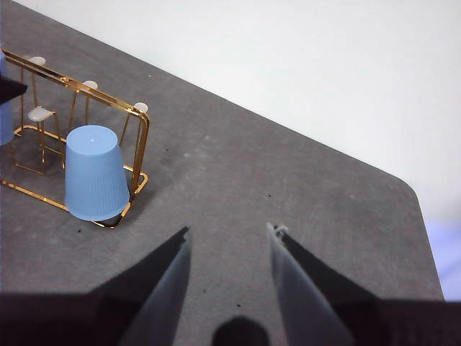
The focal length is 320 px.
Question: Tell me how much farther the gripper must advance to line up with the blue cup seen at (96,187). Give it in cm. Number only.
Answer: 25.0

Question: Is the blue cup seen at (96,187) further left than the gripper is?
Answer: Yes

